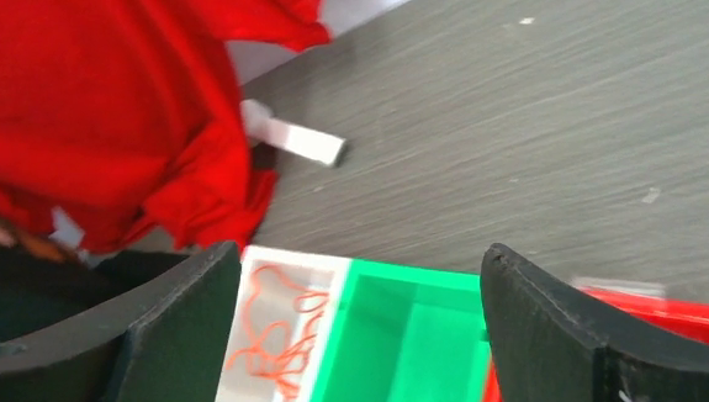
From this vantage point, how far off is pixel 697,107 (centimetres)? 35.9 cm
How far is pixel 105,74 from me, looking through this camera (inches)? 21.7 in
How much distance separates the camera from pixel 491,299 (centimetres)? 13.8 cm
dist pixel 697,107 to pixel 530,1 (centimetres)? 19.2 cm
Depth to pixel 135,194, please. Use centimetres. 68.4 cm
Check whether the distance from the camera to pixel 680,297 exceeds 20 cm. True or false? true
